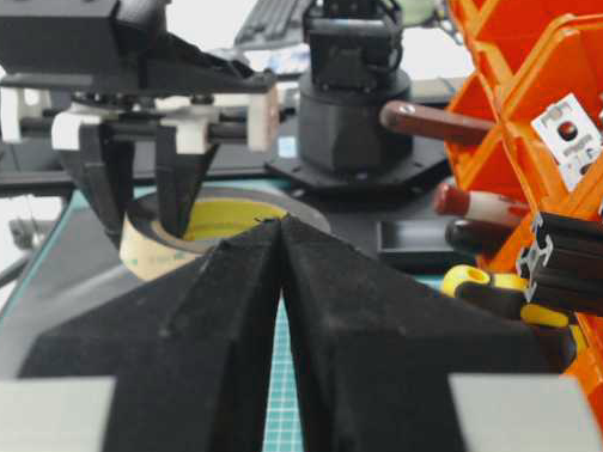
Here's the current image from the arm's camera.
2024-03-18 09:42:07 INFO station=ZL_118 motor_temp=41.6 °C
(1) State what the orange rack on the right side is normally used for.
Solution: Storing tools and parts
(2) Tell me how far it is between the spot @ (272,11) and the point at (262,16). A rough figure will do.
Solution: 0.04 meters
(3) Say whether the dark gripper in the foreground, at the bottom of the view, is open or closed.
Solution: Closed
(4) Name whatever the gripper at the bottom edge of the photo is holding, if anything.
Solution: Nothing
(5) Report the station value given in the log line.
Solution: The station value is ZL_118.
